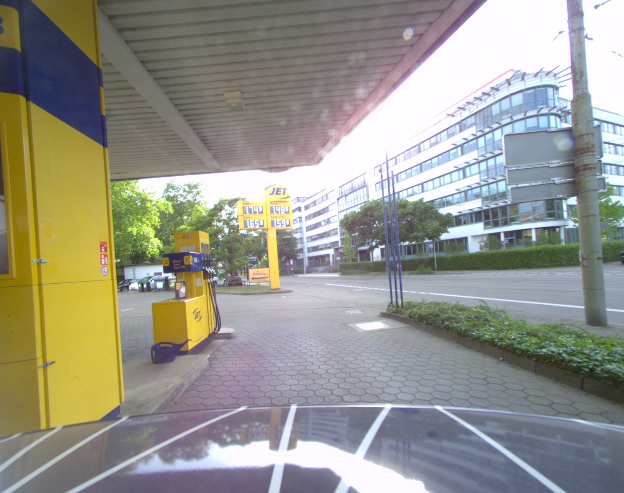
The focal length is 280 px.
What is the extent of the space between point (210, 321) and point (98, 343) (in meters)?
3.47

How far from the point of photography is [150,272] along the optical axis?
35.0 m

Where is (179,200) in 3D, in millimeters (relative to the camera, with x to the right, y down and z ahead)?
(-27722, -9406, 57442)

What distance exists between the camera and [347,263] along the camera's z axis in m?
50.6

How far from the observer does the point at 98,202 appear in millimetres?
2572

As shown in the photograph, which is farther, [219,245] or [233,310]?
[219,245]

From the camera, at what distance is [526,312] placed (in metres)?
9.29

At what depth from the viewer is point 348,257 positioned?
52.1 metres

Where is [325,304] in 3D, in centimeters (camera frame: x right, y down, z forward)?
(61, 271, 1300)

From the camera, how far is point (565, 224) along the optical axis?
32740 mm

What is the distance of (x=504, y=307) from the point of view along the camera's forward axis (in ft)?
33.3

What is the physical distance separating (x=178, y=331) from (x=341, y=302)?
9977 mm

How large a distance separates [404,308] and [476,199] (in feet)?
117

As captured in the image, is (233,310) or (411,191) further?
(411,191)

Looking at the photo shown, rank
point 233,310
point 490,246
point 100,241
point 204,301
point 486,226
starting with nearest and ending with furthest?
point 100,241 < point 204,301 < point 233,310 < point 490,246 < point 486,226

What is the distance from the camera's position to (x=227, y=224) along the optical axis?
26548mm

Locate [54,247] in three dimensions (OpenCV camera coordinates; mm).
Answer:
(-1995, 4, 2057)

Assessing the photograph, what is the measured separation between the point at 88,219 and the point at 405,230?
31.4 meters

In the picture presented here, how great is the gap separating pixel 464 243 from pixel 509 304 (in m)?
30.2

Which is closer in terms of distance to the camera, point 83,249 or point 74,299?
point 74,299

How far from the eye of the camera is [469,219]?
38.9 metres

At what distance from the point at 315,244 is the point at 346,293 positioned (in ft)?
200

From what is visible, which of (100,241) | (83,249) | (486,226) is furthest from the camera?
(486,226)
